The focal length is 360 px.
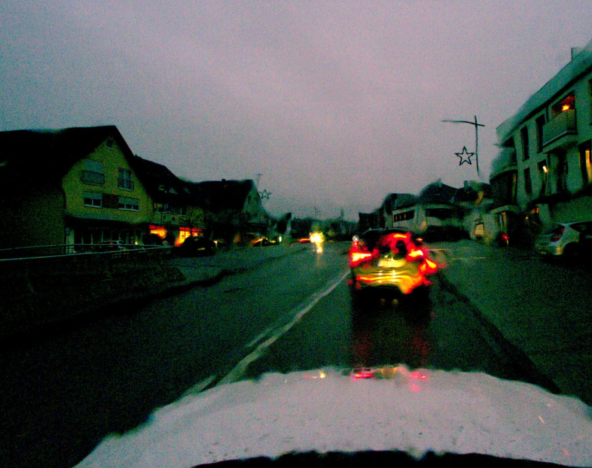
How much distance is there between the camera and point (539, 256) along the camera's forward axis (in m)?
12.4

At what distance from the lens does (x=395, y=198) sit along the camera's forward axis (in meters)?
7.40

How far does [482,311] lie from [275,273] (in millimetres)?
9078

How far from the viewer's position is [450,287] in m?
9.35

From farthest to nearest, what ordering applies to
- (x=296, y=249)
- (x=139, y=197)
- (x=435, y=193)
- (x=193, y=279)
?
(x=435, y=193), (x=139, y=197), (x=296, y=249), (x=193, y=279)

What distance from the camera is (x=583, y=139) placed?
1709 cm

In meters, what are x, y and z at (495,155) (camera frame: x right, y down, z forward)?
(12.19, -4.76, 20.30)

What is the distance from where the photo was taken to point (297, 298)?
8.71m

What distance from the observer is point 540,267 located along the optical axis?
1066 centimetres

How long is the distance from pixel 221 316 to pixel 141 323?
1325 millimetres

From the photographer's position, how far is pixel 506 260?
1436 cm

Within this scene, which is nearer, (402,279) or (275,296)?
(402,279)

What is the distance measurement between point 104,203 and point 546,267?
126 feet

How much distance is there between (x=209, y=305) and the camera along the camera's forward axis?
27.6ft

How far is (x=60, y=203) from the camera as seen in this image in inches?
1344

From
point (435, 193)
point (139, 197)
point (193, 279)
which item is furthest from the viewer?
point (435, 193)

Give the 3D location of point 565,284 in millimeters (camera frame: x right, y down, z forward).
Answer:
(6386, 1197, 7582)

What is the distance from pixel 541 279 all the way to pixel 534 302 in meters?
2.86

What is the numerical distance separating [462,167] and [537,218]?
307 inches

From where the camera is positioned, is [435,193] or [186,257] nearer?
[186,257]

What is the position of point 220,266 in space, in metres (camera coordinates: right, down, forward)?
(-3.15, 1.41, 17.02)

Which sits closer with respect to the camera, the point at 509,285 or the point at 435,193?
the point at 509,285

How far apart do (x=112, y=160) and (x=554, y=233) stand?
39521 mm
